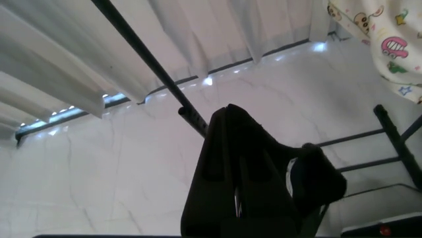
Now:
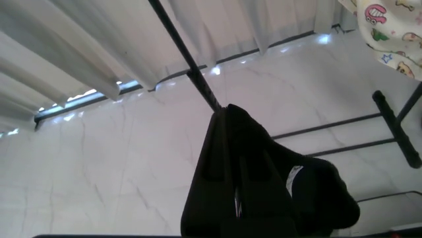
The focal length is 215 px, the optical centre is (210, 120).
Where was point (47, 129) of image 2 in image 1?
[30, 145]
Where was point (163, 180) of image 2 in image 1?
[157, 203]
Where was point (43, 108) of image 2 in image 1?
[24, 123]
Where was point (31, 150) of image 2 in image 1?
[13, 170]
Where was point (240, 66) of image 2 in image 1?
[233, 76]
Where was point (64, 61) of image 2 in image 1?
[43, 77]
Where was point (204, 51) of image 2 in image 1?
[195, 62]
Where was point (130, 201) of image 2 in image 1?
[122, 227]
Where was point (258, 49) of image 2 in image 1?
[251, 58]
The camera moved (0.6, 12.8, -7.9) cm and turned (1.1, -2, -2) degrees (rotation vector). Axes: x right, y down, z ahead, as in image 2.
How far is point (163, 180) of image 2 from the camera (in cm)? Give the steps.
In image 1: (157, 203)
Lens distortion: small
Corrected for the turn = (157, 203) rotated by (-1.1, 2, 2) degrees = (162, 205)
Parallax in y = 205 − 180 = 25 px
Pixels from centre = 205 − 120 = 85 px
Depth = (focal length × move down − pixels from centre × move ahead) ÷ parallax = (215 × 12.8 − 85 × (-7.9)) ÷ 25 = (2752 − (-671.5)) ÷ 25 = 3423.5 ÷ 25 = 136.9 cm
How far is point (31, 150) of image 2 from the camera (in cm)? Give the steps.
In image 1: (13, 170)
Lens distortion: small
Corrected for the turn = (13, 170) rotated by (-1.1, 2, 2) degrees = (24, 166)
Parallax in y = 166 − 150 = 16 px
Pixels from centre = 166 − 120 = 46 px
Depth = (focal length × move down − pixels from centre × move ahead) ÷ parallax = (215 × 12.8 − 46 × (-7.9)) ÷ 16 = (2752 − (-363.4)) ÷ 16 = 3115.4 ÷ 16 = 194.7 cm
